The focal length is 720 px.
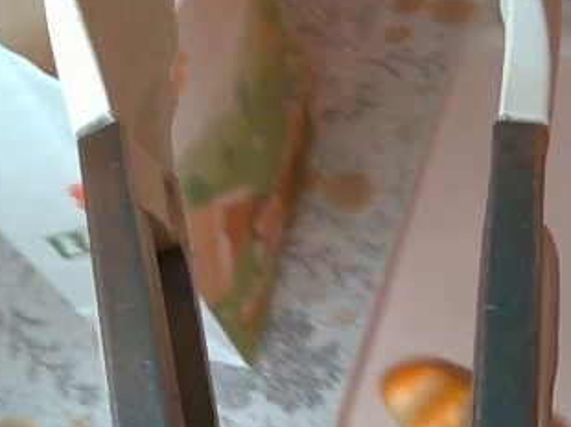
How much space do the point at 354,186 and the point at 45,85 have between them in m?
0.298

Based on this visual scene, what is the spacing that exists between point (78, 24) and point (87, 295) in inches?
14.96

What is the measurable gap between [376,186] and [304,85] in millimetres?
123

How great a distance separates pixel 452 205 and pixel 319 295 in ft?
0.388

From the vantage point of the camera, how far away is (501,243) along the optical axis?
0.277 ft

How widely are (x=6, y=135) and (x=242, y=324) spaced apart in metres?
0.192

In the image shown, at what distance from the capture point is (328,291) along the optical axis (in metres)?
0.508

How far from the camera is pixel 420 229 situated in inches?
20.40

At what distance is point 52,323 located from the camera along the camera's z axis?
0.538 metres

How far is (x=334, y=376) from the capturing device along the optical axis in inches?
18.57

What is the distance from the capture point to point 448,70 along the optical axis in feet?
1.953

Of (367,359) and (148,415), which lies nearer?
(148,415)

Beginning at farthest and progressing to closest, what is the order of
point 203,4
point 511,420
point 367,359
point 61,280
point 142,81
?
1. point 367,359
2. point 61,280
3. point 203,4
4. point 142,81
5. point 511,420

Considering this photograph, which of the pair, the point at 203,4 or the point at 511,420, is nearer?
the point at 511,420

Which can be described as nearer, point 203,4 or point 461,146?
point 203,4

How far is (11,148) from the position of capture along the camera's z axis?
347mm

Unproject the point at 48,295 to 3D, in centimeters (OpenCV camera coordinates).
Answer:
(-17.9, 6.3, 55.2)

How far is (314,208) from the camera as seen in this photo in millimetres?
548

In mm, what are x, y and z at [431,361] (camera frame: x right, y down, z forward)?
(96, 97, 460)

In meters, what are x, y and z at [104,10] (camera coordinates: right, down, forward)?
(-0.024, -0.027, 0.102)

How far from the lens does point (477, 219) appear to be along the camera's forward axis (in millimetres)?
513

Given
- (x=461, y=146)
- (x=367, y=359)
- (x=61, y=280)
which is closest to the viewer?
(x=61, y=280)

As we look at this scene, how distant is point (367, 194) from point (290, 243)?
70 millimetres
